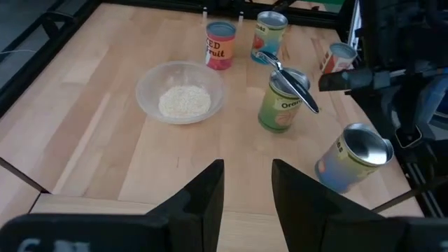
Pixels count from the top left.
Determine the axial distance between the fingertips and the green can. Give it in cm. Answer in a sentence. Measured along the approach axis, the fingertips are short of the green can by 26.7 cm.
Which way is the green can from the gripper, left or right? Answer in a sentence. With the gripper as reference, the green can sits to the right.
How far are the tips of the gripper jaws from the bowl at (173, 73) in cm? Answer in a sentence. From the end effector fingertips to the bowl it is 38.4 cm.
